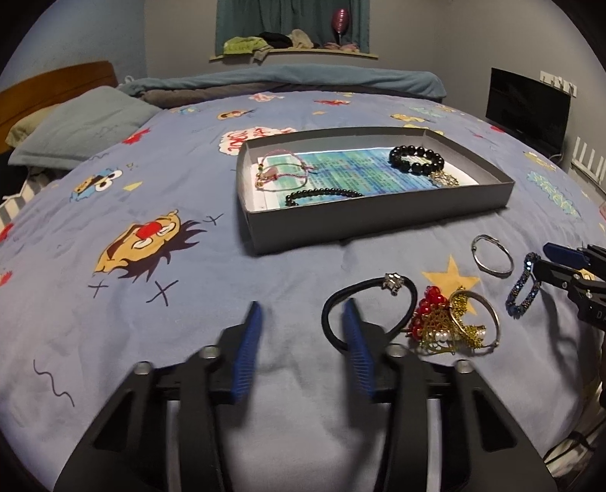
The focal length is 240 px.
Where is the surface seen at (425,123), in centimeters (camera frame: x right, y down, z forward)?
(32.3, -32.5, 50.1)

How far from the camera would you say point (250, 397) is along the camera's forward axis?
0.09 meters

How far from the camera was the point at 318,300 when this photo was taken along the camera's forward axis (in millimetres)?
132

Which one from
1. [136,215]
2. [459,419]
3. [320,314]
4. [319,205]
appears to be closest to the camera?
[459,419]

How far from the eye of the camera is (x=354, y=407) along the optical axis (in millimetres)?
92

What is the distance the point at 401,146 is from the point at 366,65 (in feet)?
7.46

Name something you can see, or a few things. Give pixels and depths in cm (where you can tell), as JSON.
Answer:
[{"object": "folded blanket", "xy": [304, 79], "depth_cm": 95.7}, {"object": "grey box", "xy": [381, 216], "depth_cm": 16.6}, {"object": "silver bangle", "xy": [494, 257]}, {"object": "black hair tie", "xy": [369, 310]}, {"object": "black bead bracelet", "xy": [417, 159]}, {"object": "pink cord bracelet", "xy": [281, 171]}]

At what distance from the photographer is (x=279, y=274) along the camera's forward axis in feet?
0.48

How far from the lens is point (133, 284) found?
0.427ft

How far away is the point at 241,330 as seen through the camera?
9.5cm

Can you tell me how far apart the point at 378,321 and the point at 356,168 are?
204mm

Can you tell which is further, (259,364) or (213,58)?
(213,58)

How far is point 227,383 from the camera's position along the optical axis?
65 mm

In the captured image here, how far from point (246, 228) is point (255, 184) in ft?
0.26

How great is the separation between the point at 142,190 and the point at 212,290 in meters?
0.22

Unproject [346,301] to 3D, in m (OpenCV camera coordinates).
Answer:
(0.025, 0.031, 0.128)

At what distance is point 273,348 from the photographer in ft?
0.36
